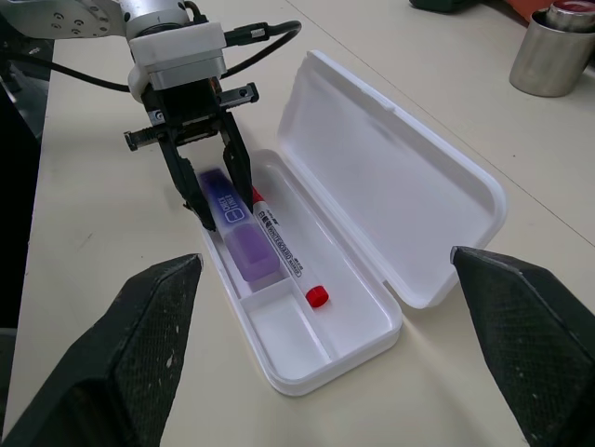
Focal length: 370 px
Input: Width across the purple marker at pixel [255, 258], please. I need it in centimeters. Format: JSON
Output: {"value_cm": 2.5}
Input: how far apart the red marker at pixel [307, 279] and the purple marker at pixel [255, 258]
I need it in centimeters. Format: JSON
Output: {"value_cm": 3.6}
